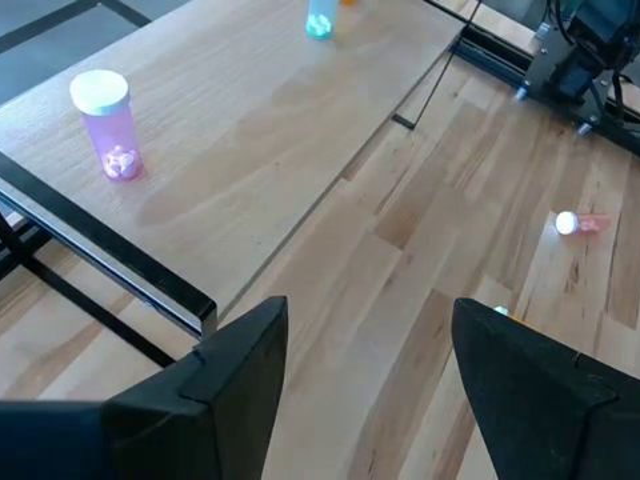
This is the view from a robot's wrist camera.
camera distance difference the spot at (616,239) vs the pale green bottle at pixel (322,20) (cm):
17.3
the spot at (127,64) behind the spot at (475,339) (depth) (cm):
22.4
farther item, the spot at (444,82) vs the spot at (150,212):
spot at (444,82)
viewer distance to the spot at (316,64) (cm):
36.0
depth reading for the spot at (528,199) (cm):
54.1
